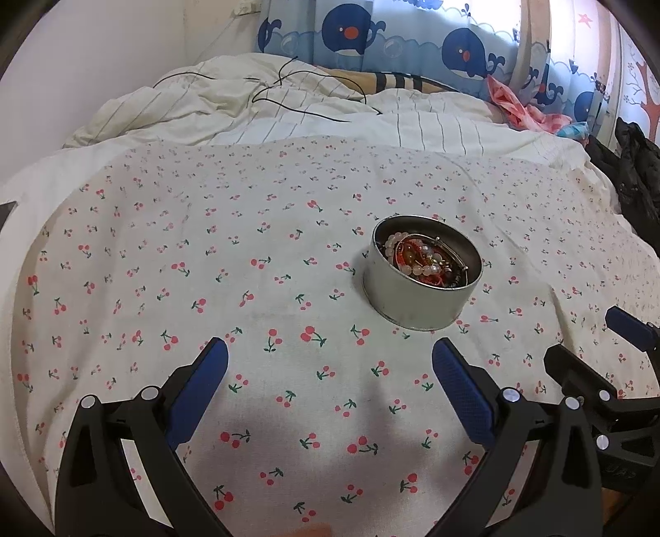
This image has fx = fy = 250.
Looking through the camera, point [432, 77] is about 733 millimeters away.
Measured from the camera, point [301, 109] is 572 millimeters away.
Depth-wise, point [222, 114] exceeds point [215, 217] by 284 millimeters.
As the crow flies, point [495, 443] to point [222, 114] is 747 millimeters.
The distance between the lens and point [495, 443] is 44 millimeters.
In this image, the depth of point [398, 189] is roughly 334 millimeters.
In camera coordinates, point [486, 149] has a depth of 486 millimeters.
